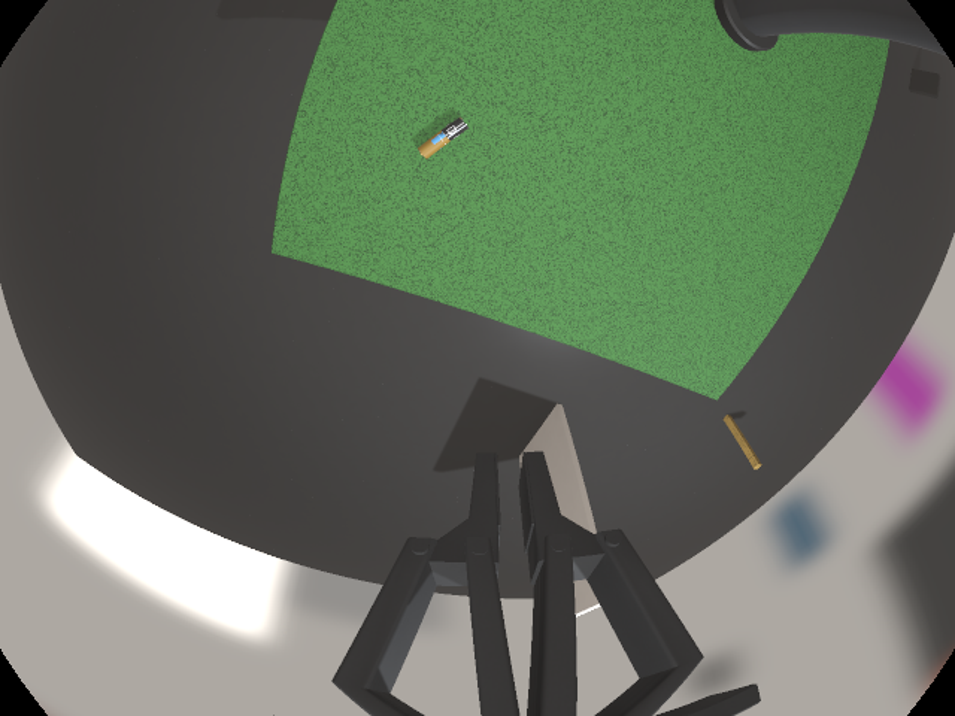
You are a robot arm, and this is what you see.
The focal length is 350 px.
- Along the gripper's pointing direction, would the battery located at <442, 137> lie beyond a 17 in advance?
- no
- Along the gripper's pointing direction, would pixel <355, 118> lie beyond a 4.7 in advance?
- yes
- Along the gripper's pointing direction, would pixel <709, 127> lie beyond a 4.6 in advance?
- yes
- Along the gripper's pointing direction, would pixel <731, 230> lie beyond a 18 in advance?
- no
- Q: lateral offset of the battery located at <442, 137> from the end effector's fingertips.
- Maybe 4.3 cm left.
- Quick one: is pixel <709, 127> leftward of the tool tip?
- no
